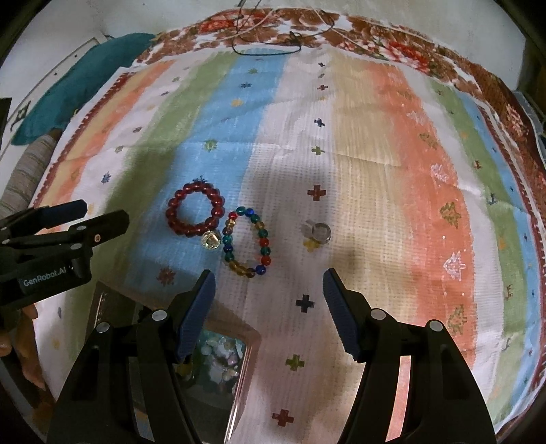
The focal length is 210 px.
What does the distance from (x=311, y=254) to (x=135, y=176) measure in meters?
0.266

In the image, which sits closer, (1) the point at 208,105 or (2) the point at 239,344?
(2) the point at 239,344

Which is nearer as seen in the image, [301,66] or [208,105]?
[208,105]

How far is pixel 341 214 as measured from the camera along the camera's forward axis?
21.1cm

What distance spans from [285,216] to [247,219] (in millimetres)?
39

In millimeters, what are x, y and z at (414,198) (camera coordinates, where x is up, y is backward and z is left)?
(31, -214, -175)

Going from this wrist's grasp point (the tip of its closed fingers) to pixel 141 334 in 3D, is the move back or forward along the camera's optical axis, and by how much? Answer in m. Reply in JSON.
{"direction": "back", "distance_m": 0.070}

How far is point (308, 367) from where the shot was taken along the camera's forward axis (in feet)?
0.496

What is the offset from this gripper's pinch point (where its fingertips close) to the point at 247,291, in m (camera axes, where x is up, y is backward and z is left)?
(-0.027, -0.058, 0.024)

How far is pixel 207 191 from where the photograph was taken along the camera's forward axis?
0.236 metres

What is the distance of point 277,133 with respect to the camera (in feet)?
0.865

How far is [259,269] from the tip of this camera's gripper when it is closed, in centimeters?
6.4

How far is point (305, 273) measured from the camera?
189 mm

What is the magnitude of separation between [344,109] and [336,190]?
0.163 metres

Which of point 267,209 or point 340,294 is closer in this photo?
point 340,294

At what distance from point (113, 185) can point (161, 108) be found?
0.183 metres

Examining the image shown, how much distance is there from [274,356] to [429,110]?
19.80 inches

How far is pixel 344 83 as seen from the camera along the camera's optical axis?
0.322 meters

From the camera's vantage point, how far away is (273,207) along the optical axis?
220mm

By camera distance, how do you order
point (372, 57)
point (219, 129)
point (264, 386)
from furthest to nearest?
1. point (372, 57)
2. point (219, 129)
3. point (264, 386)

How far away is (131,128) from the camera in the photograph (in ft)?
1.026

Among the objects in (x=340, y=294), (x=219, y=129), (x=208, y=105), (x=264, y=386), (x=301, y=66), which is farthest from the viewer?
(x=301, y=66)

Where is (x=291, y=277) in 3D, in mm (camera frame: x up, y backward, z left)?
(-49, -188, -17)

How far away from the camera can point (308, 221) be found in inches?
8.28

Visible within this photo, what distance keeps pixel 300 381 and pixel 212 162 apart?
0.263 metres

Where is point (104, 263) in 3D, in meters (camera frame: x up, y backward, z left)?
(-0.051, -0.199, 0.212)

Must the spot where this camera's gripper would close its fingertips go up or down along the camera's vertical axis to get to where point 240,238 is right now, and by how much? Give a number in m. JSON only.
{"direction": "up", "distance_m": 0.021}
